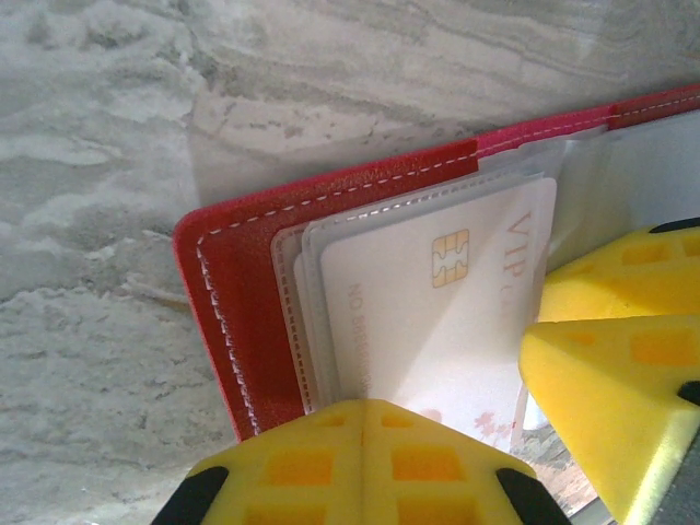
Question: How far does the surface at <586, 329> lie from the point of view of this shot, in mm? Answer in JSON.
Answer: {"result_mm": 91}

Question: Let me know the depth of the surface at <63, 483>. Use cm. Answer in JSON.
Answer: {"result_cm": 8}

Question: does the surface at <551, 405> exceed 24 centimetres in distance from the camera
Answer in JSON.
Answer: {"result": false}

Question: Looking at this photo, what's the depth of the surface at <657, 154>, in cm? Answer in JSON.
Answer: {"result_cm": 11}

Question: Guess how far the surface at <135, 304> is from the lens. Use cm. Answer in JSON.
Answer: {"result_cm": 7}

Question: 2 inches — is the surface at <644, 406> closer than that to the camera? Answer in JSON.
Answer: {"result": false}

